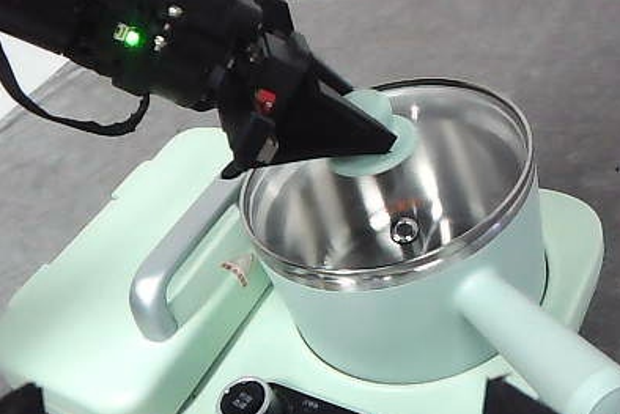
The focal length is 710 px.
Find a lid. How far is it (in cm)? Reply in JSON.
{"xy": [339, 227], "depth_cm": 40.1}
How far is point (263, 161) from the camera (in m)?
0.344
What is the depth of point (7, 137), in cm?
93.6
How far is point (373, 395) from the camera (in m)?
0.387
